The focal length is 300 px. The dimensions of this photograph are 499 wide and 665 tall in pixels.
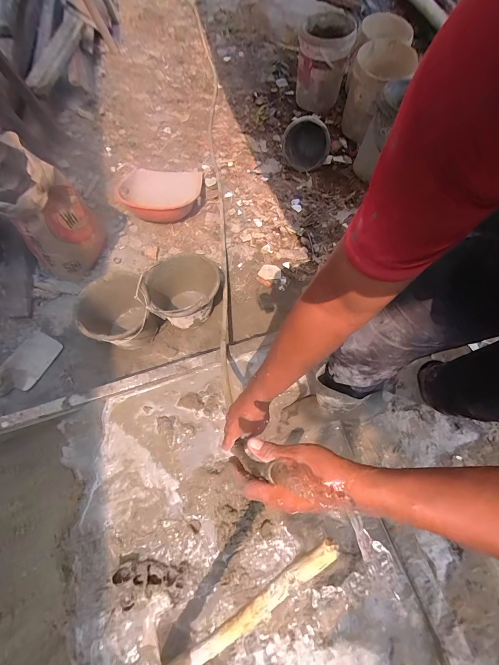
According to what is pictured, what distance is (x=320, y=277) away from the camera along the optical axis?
392 mm

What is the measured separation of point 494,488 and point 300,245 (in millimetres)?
1353

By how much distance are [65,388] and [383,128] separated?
188.5cm

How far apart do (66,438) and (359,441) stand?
3.382 feet

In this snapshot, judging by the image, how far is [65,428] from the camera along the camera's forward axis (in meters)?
1.04

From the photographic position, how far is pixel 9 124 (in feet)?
4.55

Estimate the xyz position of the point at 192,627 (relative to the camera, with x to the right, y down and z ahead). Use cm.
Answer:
(-15.6, 81.3, 81.4)

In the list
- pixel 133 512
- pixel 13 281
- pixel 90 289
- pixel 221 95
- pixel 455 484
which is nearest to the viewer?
pixel 455 484

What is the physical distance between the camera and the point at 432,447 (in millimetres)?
1095

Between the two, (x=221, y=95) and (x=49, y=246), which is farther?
(x=221, y=95)

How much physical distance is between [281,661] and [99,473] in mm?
733

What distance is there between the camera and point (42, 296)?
1291 millimetres

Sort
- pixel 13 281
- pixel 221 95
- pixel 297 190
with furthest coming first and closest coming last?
1. pixel 221 95
2. pixel 297 190
3. pixel 13 281

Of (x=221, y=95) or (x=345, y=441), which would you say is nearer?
(x=345, y=441)

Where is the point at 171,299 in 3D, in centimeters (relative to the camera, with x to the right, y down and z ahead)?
(-33.9, -14.3, 127.9)

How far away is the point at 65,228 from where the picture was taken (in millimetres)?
1163

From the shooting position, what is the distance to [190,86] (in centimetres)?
200.5

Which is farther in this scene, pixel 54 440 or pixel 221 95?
pixel 221 95

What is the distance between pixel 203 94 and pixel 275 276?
150.0 cm

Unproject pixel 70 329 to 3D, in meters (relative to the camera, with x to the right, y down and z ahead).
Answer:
(-0.770, -0.015, 1.272)

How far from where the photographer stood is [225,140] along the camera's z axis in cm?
179.1

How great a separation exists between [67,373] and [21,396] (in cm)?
18.3

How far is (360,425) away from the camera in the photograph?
3.491ft
